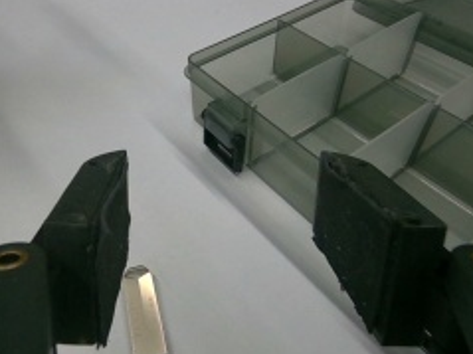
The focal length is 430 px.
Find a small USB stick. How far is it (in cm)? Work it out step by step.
Location: (145, 313)
Opposite edges: (128, 316), (161, 311)
Apparent span = √((161 - 128)² + (316 - 311)²) = 33 px
Physical span ≈ 1.3 cm
Depth = focal length × physical span / apparent span = 430 × 1.3 / 33 = 16.9 cm
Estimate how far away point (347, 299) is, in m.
0.170
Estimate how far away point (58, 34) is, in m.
0.319
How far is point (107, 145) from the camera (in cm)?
23.6
